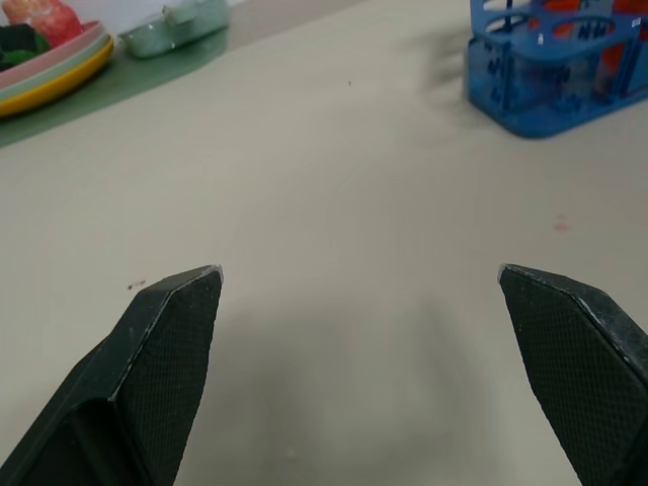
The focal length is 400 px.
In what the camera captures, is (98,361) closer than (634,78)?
Yes

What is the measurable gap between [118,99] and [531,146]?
1.445ft

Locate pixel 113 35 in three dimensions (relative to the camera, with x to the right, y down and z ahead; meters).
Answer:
(-0.305, -0.306, 0.577)

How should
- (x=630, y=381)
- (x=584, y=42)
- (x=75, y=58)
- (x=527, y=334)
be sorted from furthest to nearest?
(x=75, y=58) > (x=584, y=42) > (x=527, y=334) > (x=630, y=381)

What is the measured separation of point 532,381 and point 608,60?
0.226m

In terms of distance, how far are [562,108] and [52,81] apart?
1.677 ft

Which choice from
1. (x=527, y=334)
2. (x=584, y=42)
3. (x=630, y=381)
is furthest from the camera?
(x=584, y=42)

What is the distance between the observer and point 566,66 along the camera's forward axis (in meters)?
0.222

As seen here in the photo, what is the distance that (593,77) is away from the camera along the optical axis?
0.227 meters

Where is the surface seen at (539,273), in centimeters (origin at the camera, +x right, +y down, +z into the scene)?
(4.9, 0.7, 9.0)

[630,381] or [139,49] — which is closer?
[630,381]

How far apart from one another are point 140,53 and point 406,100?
1.359 ft

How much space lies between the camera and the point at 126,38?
0.517 m

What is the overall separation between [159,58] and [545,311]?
58.1 cm

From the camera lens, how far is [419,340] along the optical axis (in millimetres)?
149

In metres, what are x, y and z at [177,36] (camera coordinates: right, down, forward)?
(-0.176, -0.253, 0.481)

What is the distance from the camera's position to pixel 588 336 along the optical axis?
0.069 m

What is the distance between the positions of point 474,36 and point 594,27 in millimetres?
66

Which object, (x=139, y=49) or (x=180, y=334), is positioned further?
(x=139, y=49)

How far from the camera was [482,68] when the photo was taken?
254 millimetres

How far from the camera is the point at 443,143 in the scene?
0.240 m

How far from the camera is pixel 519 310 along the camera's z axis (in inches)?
3.73

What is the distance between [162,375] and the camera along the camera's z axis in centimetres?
6.8
